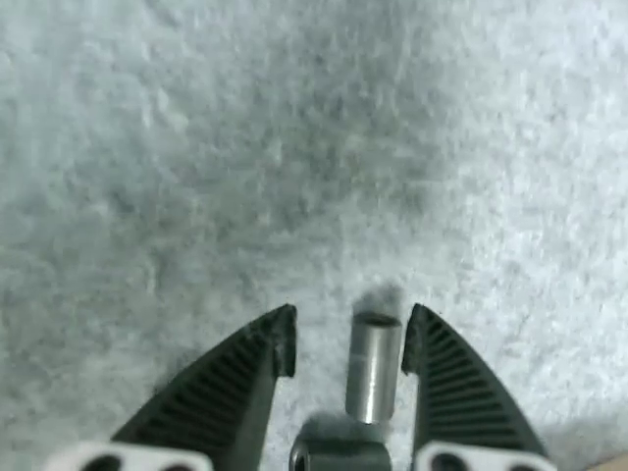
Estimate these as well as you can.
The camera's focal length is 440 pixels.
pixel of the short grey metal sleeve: 374,364
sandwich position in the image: not in view
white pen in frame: no
